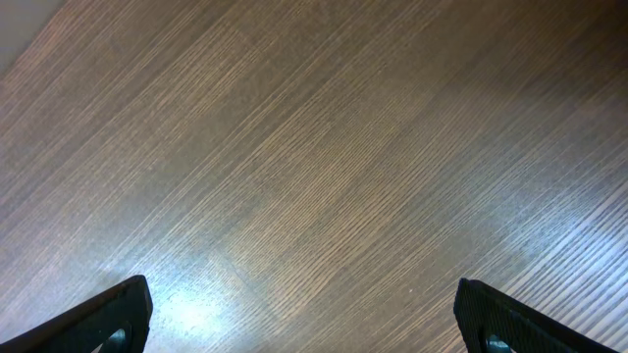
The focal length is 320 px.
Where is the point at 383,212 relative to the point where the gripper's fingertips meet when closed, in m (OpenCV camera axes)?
(0.068, 0.000, 0.205)

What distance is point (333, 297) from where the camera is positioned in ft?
0.999

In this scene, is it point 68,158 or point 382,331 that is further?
point 68,158

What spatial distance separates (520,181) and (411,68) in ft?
0.475

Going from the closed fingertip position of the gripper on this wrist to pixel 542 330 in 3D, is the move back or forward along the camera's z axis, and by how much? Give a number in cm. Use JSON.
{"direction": "back", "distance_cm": 3.2}

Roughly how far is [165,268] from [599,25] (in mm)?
465

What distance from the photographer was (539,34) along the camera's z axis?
28.7 centimetres

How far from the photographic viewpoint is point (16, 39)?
326 mm

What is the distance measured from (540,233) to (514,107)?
11.8 cm

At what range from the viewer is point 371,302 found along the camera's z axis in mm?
302

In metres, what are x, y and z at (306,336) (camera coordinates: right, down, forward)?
(-0.004, 0.157, 0.307)

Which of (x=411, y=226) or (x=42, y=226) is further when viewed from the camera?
(x=42, y=226)

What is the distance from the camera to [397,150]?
0.298 metres

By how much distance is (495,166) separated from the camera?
0.291m

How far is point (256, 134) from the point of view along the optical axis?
0.308 meters

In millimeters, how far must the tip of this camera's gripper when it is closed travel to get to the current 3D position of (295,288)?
226

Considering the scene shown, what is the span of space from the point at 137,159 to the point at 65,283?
0.152 m

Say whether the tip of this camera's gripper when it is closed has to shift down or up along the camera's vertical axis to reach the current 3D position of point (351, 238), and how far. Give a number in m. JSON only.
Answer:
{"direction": "down", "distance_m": 0.025}

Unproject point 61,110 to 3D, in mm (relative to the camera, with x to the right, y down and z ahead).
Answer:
(-257, -67, 324)

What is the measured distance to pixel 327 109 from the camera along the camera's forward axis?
0.993 feet

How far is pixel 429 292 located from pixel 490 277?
5.7 cm

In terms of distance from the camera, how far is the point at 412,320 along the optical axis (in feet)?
0.981

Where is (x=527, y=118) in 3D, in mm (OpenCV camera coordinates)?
(198, -52, 288)

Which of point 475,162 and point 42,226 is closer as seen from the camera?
point 475,162

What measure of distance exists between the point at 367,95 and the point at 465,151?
4.11 inches
